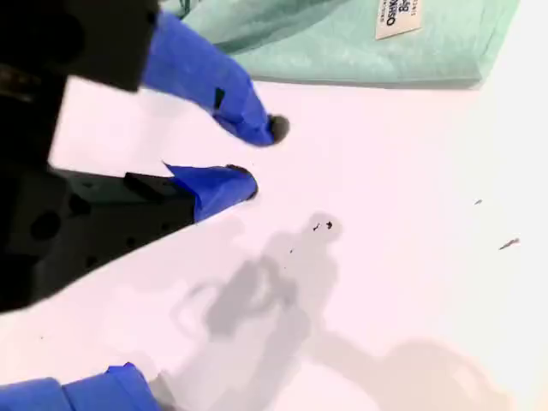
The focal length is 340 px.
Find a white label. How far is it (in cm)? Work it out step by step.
Pixel: (398, 17)
Edge pixels: (378, 19), (420, 19)
Span in the image = 420 − 378 = 42 px
Actual span ≈ 1.7 cm
Depth = focal length × actual span ÷ span in the image = 340 × 1.7 ÷ 42 = 13.8 cm
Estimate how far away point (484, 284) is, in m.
0.11
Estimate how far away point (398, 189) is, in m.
0.13
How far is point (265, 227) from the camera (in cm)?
16.8
